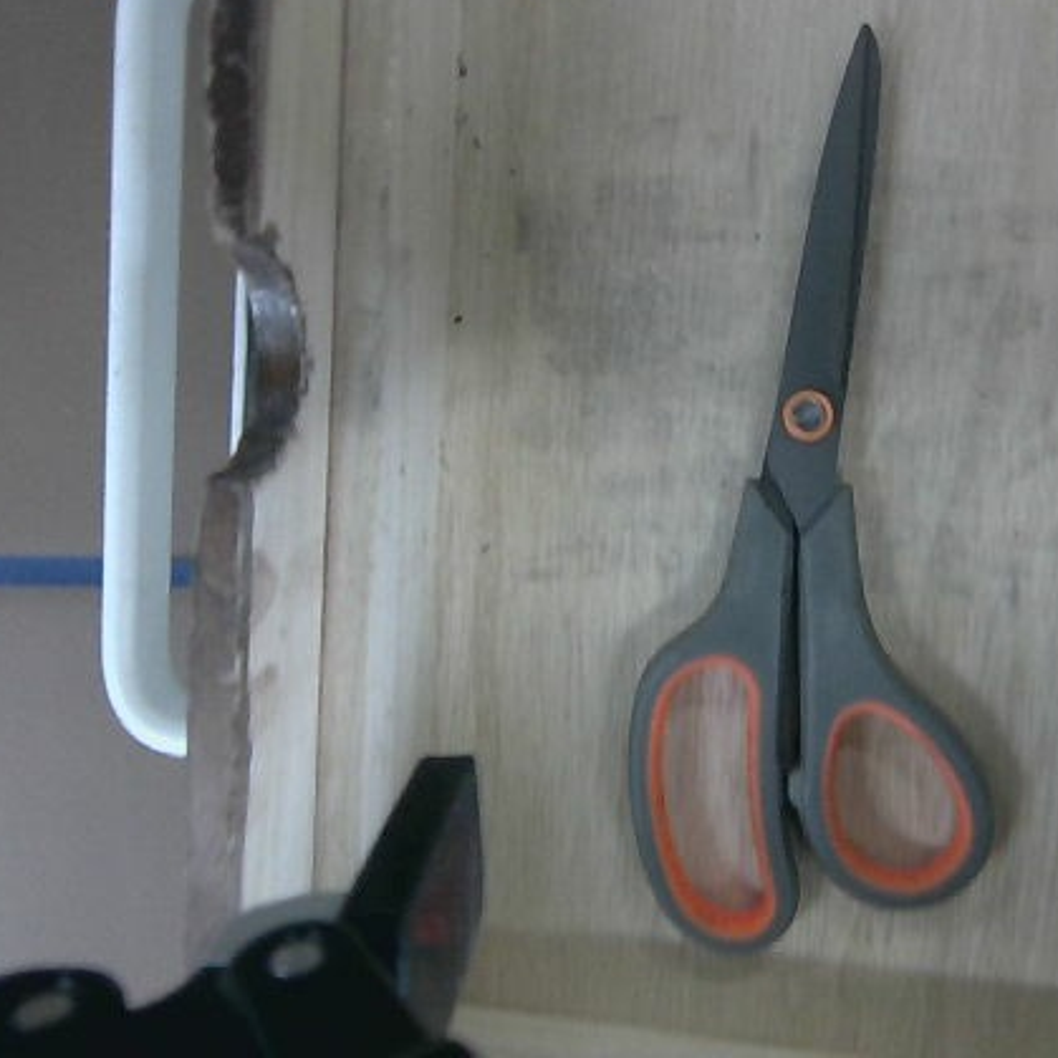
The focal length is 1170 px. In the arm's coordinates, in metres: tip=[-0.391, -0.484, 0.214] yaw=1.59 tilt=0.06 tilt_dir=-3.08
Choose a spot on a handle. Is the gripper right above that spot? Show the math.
Handle: at (710, 741)
Going straight down, the gripper lands at: (760, 716)
Gap right in the image ~ -0.010 m
Gap up in the image ~ -0.008 m
Image right, in the arm's axes = (cos(yaw), sin(yaw)) = (cos(1.59), sin(1.59)) = (-0.019, 1.000)
Image up, in the arm's axes = (-sin(yaw), cos(yaw)) = (-1.000, -0.019)
Move = gap right * image right + gap up * image up = -0.010 * (-0.019, 1.000) + (-0.008) * (-1.000, -0.019) = (0.008, -0.010) m
New position = tip + move = (-0.391, -0.484) + (0.008, -0.010) = (-0.383, -0.494) m
Length of the move = sqrt(0.008**2 + (-0.010)**2) = 0.013 m
Lined up (within 0.02 m)? 0.013 < 0.02, so yes
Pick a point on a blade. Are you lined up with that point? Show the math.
Blade: at (801, 465)
Going straight down, the gripper lands at: (760, 716)
Gap right in the image ~ 0.009 m
Gap up in the image ~ 0.052 m
Image right, in the arm's axes = (cos(yaw), sin(yaw)) = (cos(1.59), sin(1.59)) = (-0.019, 1.000)
Image up, in the arm's axes = (-sin(yaw), cos(yaw)) = (-1.000, -0.019)
Move = gap right * image right + gap up * image up = 0.009 * (-0.019, 1.000) + 0.052 * (-1.000, -0.019) = (-0.052, 0.008) m
New position = tip + move = (-0.391, -0.484) + (-0.052, 0.008) = (-0.443, -0.476) m
Length of the move = sqrt((-0.052)**2 + 0.008**2) = 0.053 m
Lined up (within 0.02 m)? 0.053 >= 0.02, so no
